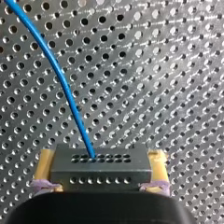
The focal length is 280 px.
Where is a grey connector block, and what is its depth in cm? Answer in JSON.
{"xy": [100, 174], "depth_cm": 11.2}
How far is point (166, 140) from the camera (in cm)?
36.9
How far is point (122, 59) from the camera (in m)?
0.329
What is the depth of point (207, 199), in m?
0.404
